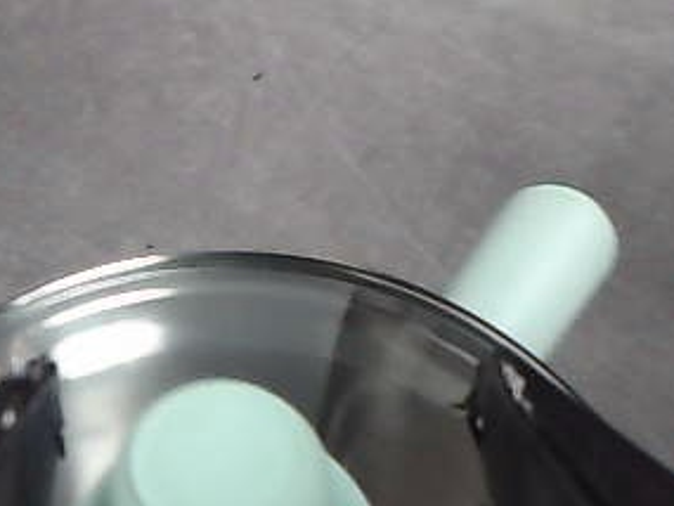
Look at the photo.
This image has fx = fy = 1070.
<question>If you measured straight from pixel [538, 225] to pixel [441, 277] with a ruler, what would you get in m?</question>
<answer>0.145</answer>
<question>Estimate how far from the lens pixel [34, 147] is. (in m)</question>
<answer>0.474</answer>
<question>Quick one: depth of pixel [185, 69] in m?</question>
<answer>0.521</answer>
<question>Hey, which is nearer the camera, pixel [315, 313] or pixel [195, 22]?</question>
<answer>pixel [315, 313]</answer>
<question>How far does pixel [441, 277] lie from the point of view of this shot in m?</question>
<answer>0.435</answer>
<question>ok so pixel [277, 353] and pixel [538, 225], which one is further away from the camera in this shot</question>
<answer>pixel [538, 225]</answer>
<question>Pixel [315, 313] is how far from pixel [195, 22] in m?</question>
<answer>0.343</answer>
